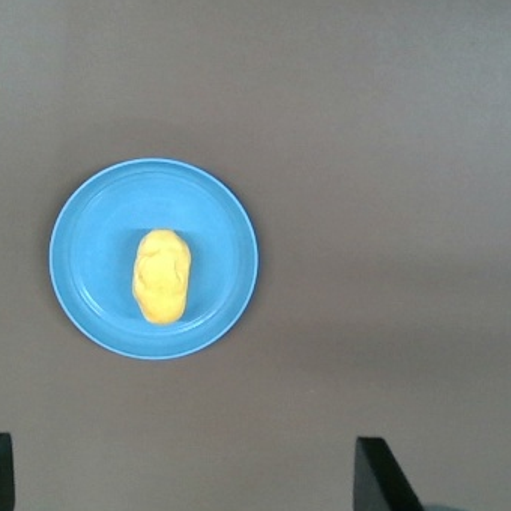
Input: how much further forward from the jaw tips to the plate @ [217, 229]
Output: 16.2 inches
